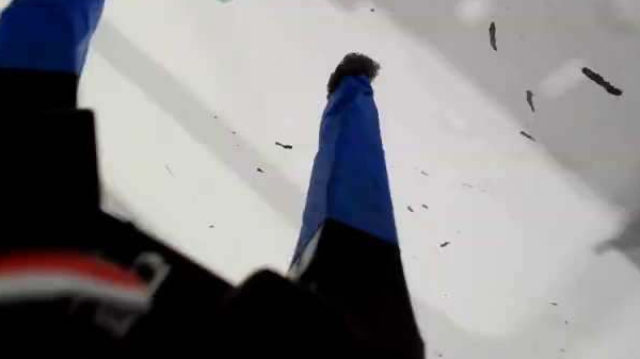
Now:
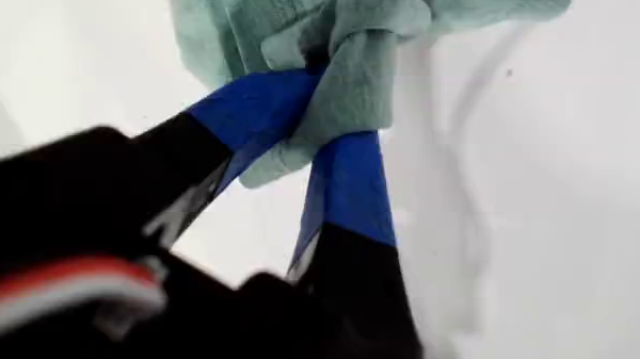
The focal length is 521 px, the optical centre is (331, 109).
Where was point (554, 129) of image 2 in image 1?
out of view
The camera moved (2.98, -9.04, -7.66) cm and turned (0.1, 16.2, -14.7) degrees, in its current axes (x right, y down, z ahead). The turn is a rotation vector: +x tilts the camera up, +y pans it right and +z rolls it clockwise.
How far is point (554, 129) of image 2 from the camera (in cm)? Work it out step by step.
Match in image 1: out of view, so can't triangulate
Depth by eye ≈ 21.0 cm
